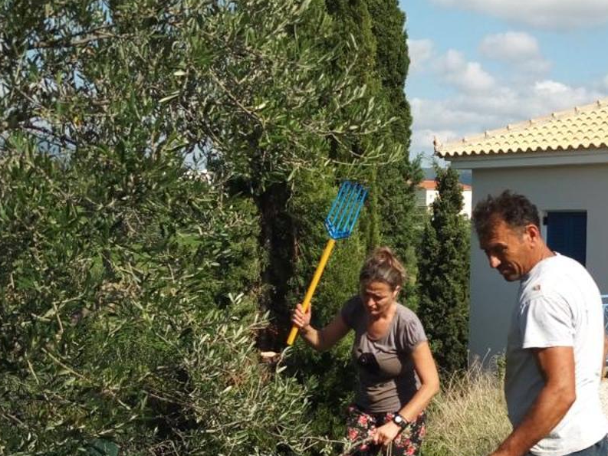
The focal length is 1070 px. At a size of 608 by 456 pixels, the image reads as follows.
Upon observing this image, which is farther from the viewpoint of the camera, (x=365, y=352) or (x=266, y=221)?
(x=266, y=221)

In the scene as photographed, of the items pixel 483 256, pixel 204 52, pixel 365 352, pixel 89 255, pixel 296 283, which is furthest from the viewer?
pixel 483 256

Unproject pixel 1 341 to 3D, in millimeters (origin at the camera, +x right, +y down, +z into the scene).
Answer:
(-753, 286, 2723)

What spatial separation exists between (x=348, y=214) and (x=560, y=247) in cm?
976

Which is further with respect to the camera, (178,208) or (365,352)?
(365,352)

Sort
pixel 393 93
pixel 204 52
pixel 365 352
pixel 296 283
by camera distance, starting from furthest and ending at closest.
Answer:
pixel 393 93 > pixel 296 283 > pixel 365 352 > pixel 204 52

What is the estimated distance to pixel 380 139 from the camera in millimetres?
4669

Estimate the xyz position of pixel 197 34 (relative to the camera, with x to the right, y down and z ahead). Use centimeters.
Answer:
(-31, -57, 328)

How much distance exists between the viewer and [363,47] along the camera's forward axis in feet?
28.7

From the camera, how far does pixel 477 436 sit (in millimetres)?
8194

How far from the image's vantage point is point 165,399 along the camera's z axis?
11.7ft

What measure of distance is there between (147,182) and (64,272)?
1.09 ft

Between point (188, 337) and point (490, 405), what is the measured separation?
584 cm

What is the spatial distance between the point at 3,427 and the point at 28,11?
3.84 feet

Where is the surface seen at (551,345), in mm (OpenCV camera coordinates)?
(842, 397, 3560)

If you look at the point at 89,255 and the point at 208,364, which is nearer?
the point at 89,255

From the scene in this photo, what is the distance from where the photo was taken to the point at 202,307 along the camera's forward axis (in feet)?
12.3

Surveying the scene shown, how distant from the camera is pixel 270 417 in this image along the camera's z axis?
12.3 ft

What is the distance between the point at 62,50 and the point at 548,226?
12.8m

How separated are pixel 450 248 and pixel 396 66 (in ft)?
7.66

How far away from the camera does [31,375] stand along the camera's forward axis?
2.73 m

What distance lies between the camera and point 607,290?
47.9 feet

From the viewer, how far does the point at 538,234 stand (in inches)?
155
